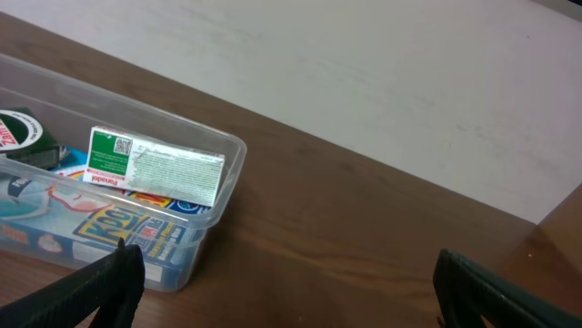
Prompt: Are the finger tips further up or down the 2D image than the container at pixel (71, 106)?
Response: down

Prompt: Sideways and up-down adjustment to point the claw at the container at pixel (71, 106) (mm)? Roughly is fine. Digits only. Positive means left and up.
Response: (+212, +3)

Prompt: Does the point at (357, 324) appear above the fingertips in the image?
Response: no

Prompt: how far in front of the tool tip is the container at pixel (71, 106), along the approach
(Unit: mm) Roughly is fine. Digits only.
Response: 208

